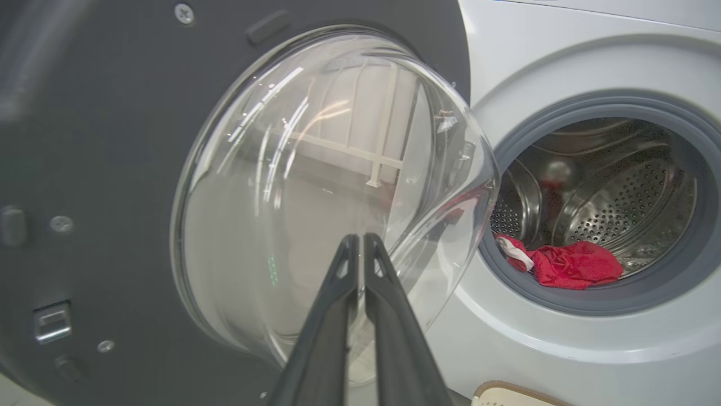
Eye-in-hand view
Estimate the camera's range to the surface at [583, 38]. 0.325 metres
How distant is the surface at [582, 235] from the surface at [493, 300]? 0.382 metres
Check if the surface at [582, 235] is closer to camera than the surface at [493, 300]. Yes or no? no
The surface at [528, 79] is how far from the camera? 0.376 metres
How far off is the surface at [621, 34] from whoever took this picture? 0.309 metres
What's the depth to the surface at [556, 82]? 0.363 metres
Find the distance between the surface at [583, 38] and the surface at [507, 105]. 0.113 metres
